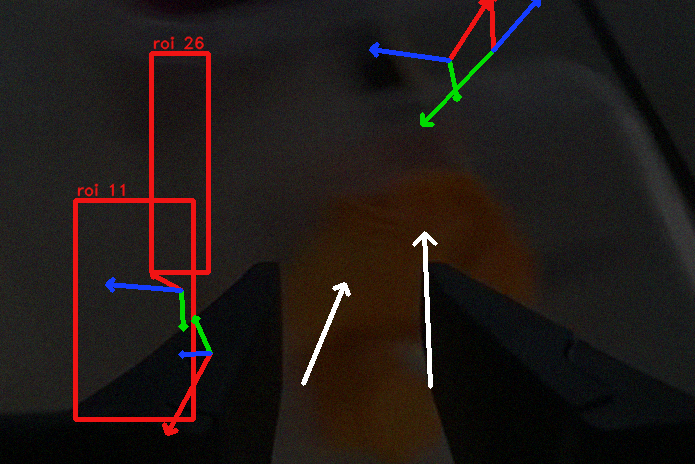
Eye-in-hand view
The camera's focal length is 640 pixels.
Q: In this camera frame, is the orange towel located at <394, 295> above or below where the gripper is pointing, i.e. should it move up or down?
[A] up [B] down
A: [B]
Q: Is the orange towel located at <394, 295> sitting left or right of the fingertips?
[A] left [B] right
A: [B]
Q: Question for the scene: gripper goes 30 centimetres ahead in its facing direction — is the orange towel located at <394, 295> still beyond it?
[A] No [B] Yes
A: [A]
